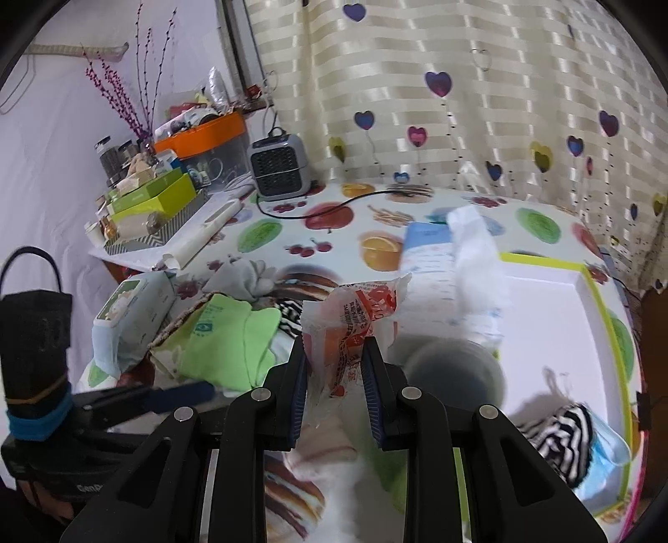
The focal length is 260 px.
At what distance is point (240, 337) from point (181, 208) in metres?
0.533

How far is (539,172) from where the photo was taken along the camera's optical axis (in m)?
0.420

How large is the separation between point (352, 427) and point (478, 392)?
10.2 cm

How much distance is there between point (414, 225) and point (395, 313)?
157 mm

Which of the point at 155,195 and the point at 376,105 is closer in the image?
the point at 376,105

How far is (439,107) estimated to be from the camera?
445mm

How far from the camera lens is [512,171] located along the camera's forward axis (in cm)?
44.7

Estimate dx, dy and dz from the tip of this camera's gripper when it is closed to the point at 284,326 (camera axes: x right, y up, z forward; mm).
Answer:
(-44, -4, 95)

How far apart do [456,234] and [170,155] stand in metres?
0.768

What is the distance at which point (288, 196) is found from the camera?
507mm

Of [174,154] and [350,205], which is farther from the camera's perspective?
[174,154]

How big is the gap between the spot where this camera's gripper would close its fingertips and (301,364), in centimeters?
3.6

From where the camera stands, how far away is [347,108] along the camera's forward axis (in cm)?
48.4

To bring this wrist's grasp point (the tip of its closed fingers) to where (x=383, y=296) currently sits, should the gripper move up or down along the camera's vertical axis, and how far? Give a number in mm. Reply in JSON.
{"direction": "up", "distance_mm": 29}

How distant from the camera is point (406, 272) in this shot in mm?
206

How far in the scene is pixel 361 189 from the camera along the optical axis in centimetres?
49.0

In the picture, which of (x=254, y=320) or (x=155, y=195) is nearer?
(x=254, y=320)

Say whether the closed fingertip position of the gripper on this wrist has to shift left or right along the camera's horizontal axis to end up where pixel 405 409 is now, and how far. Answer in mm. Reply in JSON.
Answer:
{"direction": "right", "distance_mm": 22}

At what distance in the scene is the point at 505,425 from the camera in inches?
2.20

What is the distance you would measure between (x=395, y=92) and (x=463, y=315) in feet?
1.690

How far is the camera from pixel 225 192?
26.14 inches

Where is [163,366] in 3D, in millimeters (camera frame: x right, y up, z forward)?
(-151, -77, 185)

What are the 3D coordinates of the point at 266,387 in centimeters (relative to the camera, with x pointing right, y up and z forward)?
(-2.2, -3.7, 8.0)

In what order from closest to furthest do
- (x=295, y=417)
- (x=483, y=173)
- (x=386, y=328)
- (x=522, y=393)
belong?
(x=295, y=417), (x=386, y=328), (x=522, y=393), (x=483, y=173)

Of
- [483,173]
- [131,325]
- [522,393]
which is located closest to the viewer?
[522,393]

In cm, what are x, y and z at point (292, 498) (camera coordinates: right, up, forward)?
(-3.0, -16.5, 14.0)

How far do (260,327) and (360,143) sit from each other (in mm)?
492
